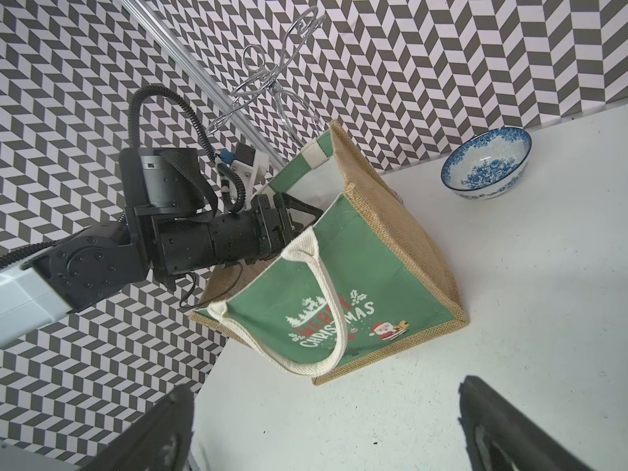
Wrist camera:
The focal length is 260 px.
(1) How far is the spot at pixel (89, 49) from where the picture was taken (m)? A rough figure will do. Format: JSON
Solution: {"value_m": 0.58}
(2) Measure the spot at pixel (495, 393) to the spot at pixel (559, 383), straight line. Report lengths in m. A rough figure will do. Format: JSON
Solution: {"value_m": 0.26}
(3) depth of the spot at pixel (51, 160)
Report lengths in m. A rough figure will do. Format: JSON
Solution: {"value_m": 0.53}
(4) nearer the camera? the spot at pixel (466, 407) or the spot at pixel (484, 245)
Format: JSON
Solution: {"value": "spot at pixel (466, 407)"}
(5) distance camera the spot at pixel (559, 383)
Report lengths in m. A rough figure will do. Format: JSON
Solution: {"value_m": 0.24}
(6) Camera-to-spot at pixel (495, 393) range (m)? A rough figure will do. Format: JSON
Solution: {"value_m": 0.08}
